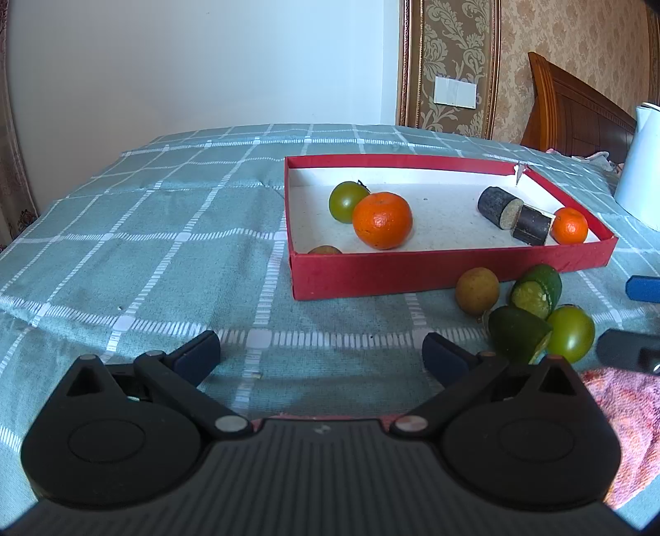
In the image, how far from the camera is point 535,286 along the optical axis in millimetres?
155

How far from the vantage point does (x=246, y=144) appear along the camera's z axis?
1.616ft

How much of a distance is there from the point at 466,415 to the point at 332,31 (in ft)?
3.111

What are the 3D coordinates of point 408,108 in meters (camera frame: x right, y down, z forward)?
(0.250, -0.449, 0.797)

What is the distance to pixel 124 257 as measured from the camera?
22.0 cm

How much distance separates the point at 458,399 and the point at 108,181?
19.66 inches

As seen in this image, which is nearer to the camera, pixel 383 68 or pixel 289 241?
pixel 289 241

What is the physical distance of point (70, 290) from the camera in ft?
0.593

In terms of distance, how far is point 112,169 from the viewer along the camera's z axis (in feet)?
1.410

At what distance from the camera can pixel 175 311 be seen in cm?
17.1

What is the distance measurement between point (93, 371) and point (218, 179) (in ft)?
1.022

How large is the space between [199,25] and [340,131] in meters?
0.534

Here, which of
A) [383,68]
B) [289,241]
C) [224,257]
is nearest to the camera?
[289,241]

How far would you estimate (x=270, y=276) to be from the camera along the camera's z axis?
20.2cm

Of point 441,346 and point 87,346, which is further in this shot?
point 87,346

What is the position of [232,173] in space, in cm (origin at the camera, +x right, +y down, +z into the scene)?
(-11.4, -11.1, 36.7)

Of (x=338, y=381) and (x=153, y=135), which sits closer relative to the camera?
(x=338, y=381)

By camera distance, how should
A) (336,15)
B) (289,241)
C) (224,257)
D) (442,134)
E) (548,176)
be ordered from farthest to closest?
(336,15) > (442,134) > (548,176) > (224,257) > (289,241)

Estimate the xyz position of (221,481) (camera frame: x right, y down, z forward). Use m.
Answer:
(-0.018, 0.039, 0.042)

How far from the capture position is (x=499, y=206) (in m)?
0.247

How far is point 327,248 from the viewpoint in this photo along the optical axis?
0.183m

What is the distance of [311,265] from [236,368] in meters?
0.067

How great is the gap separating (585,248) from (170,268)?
1.086 ft
